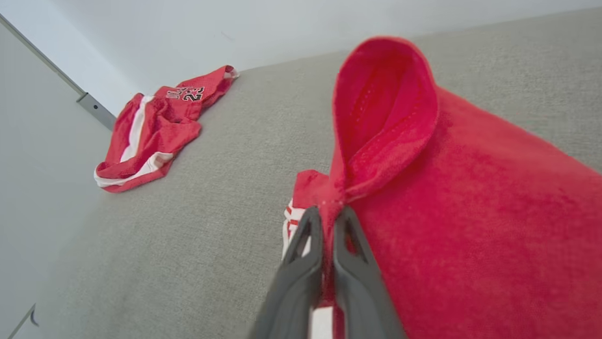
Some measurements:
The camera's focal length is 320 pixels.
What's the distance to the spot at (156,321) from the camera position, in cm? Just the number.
28.0
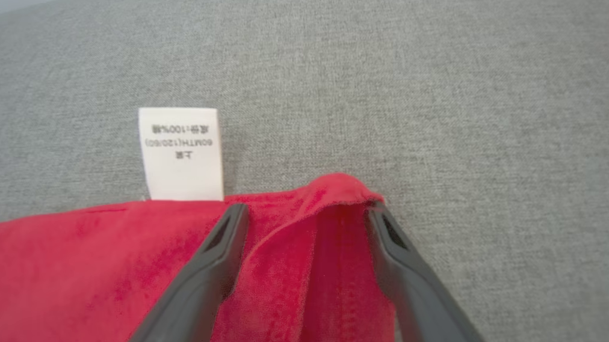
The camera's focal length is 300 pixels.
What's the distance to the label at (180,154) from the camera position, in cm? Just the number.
10.6
